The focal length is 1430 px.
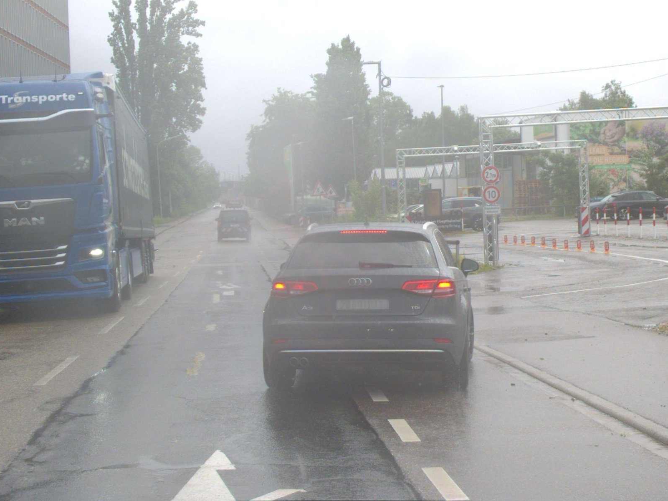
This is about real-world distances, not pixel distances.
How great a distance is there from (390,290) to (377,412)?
3.15ft

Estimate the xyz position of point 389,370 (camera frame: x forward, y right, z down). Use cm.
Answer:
(1148, 45, 95)

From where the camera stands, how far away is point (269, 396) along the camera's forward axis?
1139 centimetres

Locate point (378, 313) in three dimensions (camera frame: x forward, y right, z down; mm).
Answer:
(11328, 350, 498)

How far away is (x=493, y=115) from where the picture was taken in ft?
110

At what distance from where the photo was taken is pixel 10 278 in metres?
22.4

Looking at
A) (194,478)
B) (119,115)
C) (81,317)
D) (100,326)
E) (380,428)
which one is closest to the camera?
(194,478)

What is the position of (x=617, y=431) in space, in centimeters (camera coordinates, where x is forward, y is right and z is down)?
(981, 195, 124)

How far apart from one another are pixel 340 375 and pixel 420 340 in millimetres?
687

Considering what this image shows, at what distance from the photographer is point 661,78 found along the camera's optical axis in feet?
47.4

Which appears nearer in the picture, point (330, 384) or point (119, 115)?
point (330, 384)

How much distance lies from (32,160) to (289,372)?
12.0 m

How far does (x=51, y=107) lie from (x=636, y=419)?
14567 millimetres

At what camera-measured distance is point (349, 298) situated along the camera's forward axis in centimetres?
1147

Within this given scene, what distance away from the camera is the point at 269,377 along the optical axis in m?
11.4

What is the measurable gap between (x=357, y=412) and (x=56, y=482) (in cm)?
350

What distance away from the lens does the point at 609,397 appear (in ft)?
37.2

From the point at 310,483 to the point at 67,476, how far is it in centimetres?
325

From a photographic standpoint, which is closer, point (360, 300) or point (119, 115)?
point (360, 300)

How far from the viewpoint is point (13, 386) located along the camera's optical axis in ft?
42.8

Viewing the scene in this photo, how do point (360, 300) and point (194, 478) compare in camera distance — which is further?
point (360, 300)

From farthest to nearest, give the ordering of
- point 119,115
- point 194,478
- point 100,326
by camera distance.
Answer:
point 119,115
point 100,326
point 194,478

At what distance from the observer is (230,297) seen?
1134 cm
